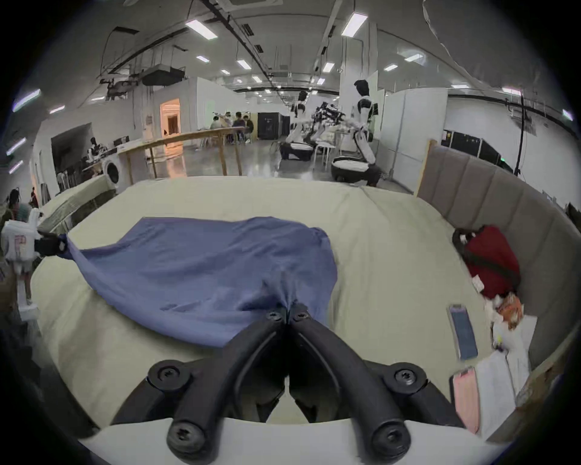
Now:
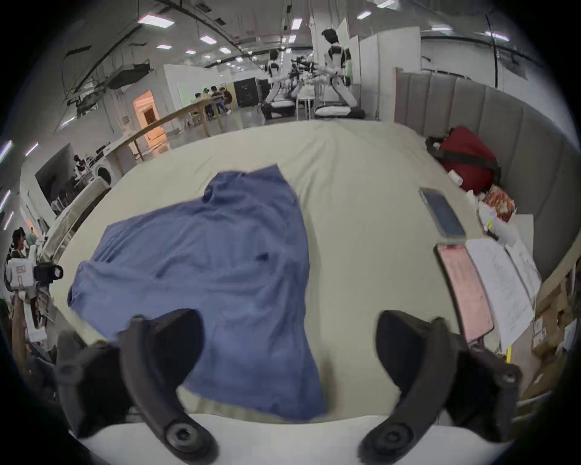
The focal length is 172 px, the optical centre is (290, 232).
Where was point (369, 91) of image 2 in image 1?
[386, 146]
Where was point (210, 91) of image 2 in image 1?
[233, 117]
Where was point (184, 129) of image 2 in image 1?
[201, 147]
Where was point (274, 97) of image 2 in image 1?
[294, 138]
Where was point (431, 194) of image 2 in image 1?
[457, 312]
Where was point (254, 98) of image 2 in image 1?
[274, 133]
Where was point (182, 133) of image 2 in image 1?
[199, 151]
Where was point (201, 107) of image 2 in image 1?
[222, 133]
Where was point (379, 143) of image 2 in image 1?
[409, 233]
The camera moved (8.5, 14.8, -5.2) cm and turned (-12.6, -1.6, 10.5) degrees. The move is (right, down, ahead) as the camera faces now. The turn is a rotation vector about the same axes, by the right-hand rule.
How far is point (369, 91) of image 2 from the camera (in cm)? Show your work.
Same point in image 1: (386, 146)
Lens distortion: too large to triangulate
Estimated depth ~ 232.0 cm
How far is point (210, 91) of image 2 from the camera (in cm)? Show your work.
Same point in image 1: (233, 117)
Lens distortion: too large to triangulate
Estimated depth ~ 435.7 cm
